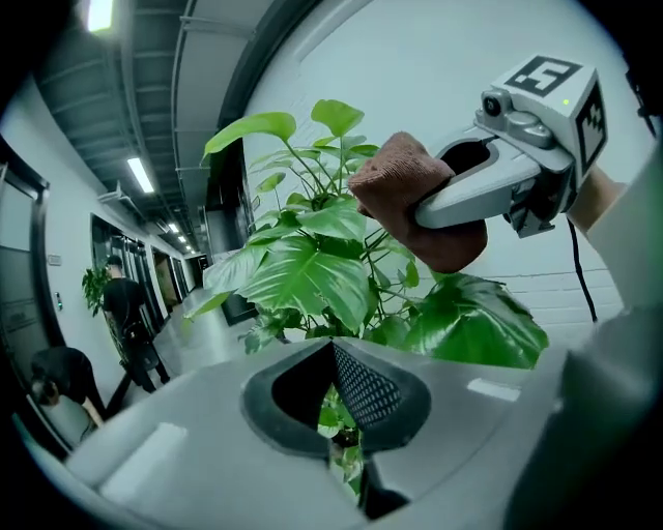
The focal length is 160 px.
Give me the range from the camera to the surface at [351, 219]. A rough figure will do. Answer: 21 cm
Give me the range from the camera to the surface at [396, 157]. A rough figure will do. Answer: 8 cm
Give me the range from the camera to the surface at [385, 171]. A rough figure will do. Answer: 8 cm
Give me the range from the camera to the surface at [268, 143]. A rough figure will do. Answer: 116 cm
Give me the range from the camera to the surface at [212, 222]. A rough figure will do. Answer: 269 cm
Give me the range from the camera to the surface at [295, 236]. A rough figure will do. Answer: 26 cm
